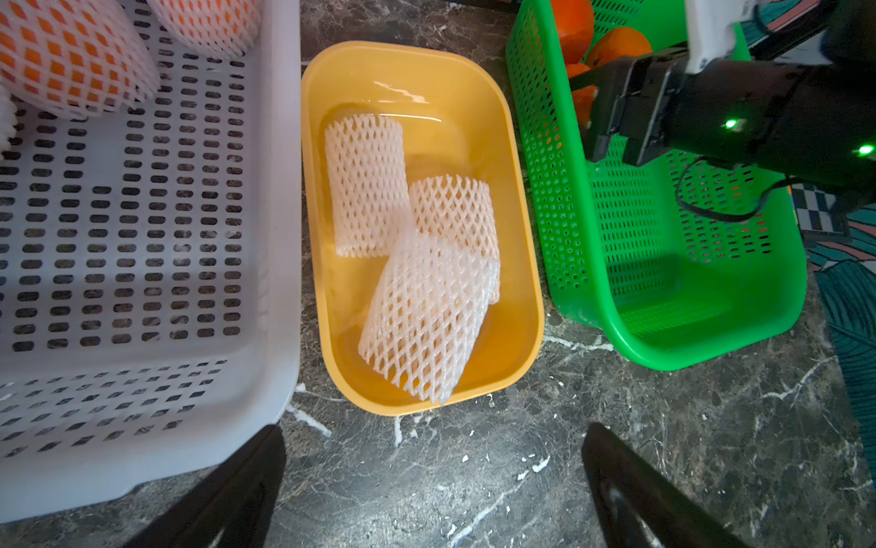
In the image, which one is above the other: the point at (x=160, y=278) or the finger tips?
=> the point at (x=160, y=278)
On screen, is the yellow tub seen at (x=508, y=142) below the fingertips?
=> no
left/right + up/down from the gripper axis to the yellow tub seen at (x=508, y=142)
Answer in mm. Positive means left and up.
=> (-64, 59)
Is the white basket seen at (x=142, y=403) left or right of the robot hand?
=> left
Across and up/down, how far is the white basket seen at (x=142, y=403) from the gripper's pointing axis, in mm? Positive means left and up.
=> (148, -42)
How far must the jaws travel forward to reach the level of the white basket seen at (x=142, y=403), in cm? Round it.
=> 5
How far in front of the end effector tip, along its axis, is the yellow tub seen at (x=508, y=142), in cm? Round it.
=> 20
